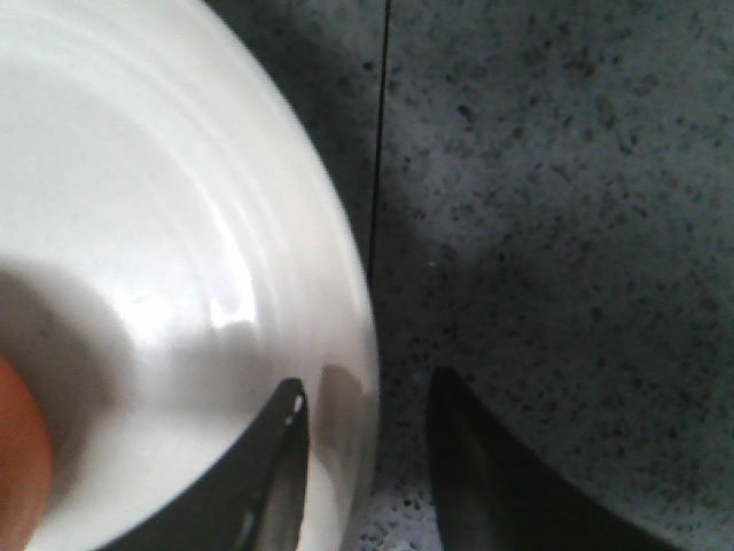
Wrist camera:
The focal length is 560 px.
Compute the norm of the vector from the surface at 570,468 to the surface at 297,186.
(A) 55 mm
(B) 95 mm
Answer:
B
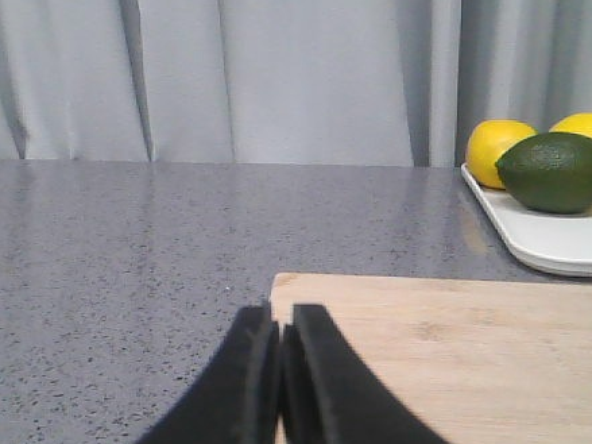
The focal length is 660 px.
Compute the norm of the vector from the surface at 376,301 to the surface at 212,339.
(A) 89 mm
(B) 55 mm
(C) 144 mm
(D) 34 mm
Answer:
A
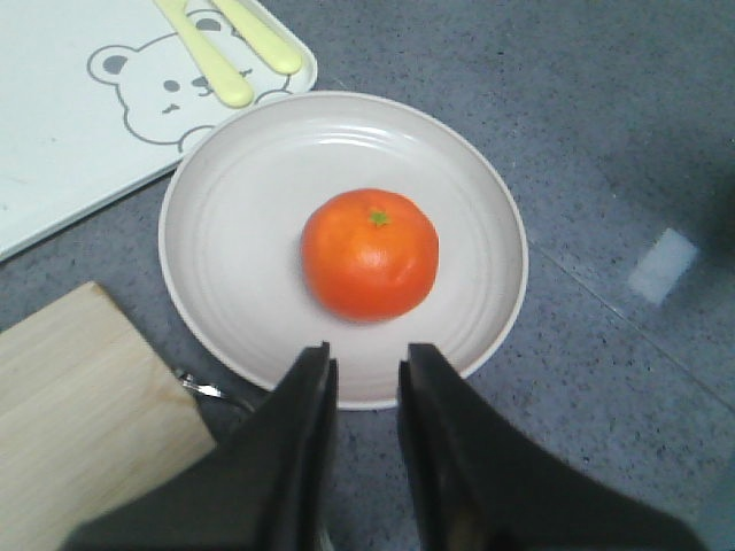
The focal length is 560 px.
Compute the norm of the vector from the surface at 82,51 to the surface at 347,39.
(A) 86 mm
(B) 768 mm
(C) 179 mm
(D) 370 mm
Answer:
C
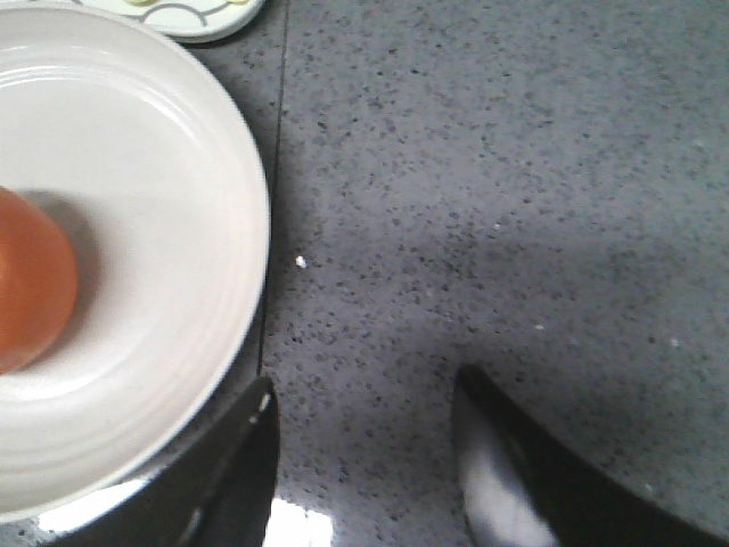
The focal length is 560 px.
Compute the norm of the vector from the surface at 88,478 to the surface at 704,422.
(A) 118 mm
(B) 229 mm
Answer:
B
